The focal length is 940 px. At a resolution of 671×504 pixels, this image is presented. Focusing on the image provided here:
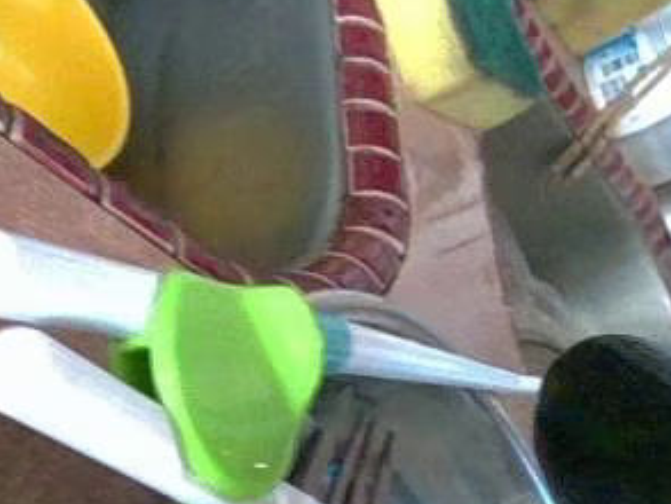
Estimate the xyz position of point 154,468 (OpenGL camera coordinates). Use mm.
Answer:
(-18, -22, -90)

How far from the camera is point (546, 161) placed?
650 millimetres

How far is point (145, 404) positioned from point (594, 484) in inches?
1.80

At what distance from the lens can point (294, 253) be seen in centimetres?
26.7

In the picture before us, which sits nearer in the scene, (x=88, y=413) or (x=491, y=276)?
(x=88, y=413)

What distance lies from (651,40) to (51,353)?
62.6 cm

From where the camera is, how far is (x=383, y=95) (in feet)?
1.022

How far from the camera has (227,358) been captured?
103 millimetres

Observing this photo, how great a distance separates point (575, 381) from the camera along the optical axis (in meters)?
0.102

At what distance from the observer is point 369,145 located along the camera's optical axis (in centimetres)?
29.6

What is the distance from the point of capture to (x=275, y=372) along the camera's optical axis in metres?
0.108

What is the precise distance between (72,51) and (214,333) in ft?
0.876

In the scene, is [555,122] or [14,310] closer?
[14,310]

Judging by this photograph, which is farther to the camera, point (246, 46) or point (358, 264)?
point (246, 46)

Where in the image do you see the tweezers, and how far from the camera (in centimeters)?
(204, 427), 9.5 centimeters

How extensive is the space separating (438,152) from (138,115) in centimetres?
12.0

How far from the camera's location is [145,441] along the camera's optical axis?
3.48 inches

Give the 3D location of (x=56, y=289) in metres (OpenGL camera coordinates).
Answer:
(-0.027, -0.004, -0.085)
